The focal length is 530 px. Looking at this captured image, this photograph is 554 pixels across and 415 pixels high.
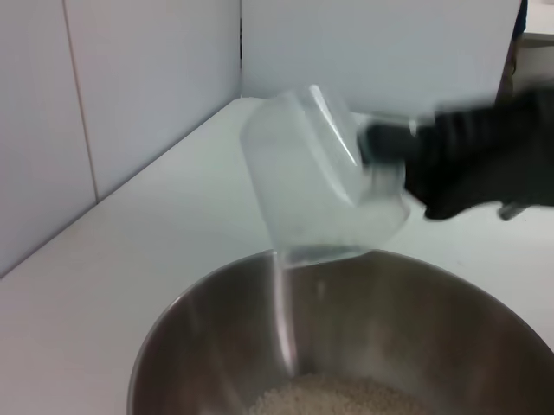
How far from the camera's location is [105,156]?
57.2cm

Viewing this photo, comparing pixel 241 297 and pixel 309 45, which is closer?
pixel 241 297

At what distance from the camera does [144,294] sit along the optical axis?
449mm

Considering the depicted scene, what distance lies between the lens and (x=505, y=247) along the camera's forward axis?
20.25 inches

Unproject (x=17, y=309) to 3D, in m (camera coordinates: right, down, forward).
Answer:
(-0.205, 0.081, 0.431)

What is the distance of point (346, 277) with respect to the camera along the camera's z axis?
361 millimetres

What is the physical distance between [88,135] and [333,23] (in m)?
0.41

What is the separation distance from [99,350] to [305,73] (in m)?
0.56

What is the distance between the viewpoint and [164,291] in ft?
1.48

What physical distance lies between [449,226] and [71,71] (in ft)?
1.31

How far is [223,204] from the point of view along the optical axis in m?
0.57

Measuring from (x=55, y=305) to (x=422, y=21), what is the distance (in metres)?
0.59

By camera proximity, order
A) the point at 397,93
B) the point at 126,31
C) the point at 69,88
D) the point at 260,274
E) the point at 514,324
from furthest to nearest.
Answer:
the point at 397,93
the point at 126,31
the point at 69,88
the point at 260,274
the point at 514,324

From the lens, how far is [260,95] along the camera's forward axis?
870 mm

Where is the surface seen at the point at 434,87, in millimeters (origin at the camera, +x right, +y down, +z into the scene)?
(236, -177, 766)

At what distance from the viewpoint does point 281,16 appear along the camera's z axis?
79.5cm

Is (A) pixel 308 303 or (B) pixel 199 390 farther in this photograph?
(A) pixel 308 303
